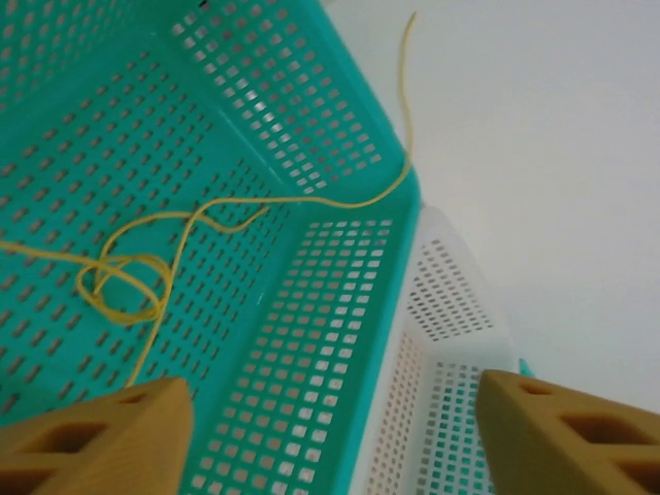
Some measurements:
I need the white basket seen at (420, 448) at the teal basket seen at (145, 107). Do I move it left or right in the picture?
Left.
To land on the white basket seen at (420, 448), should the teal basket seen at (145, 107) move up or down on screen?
Down.
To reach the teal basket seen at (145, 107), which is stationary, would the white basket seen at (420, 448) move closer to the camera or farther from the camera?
Closer.
